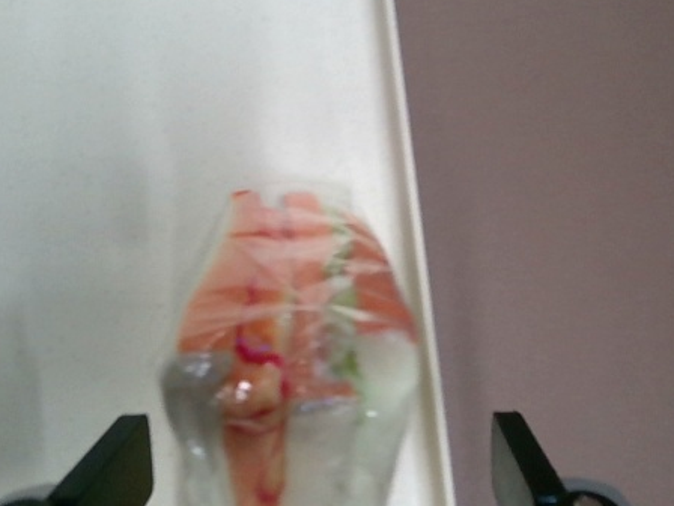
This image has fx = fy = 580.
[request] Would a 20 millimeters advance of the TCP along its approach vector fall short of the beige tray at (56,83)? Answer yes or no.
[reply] yes
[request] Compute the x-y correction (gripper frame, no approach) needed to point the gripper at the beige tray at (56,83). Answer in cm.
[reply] 9.8 centimeters left; 9.4 centimeters up
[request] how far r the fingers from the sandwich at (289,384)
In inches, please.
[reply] 1.0 inches
